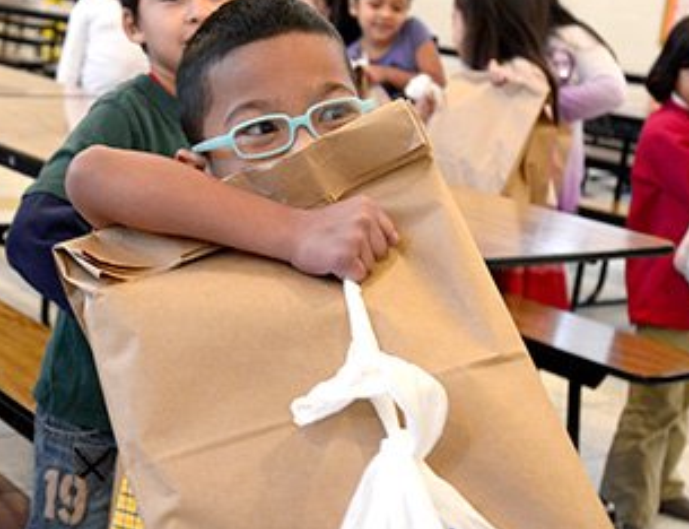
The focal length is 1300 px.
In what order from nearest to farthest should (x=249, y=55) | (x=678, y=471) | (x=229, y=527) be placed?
1. (x=229, y=527)
2. (x=249, y=55)
3. (x=678, y=471)

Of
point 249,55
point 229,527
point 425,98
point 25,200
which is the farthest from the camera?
point 425,98

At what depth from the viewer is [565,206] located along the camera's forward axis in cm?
378

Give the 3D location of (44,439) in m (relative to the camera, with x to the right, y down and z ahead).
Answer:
(-0.37, 0.22, 1.59)

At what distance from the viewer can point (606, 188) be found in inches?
371

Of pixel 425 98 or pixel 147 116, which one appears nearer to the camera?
pixel 147 116

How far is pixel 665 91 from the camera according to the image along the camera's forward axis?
3181 millimetres

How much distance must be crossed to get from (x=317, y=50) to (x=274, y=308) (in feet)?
0.81

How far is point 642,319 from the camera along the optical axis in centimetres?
322

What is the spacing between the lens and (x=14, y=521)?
292 centimetres

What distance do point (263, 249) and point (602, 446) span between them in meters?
3.17

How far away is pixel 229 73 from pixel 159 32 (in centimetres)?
48

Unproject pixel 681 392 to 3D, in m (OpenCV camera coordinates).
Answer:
(0.81, 0.31, 3.17)

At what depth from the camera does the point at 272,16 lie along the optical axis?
1.05 meters

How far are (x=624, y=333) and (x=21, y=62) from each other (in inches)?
224

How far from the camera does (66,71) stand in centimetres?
472

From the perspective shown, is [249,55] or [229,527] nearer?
[229,527]

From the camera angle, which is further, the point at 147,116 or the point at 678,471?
the point at 678,471

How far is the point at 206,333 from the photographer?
35.0 inches

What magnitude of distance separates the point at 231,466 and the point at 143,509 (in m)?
0.07

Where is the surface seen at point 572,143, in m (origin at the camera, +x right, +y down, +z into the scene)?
(0.64, -0.34, 3.73)

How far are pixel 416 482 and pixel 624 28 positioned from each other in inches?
356

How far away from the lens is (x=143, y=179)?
3.20 feet
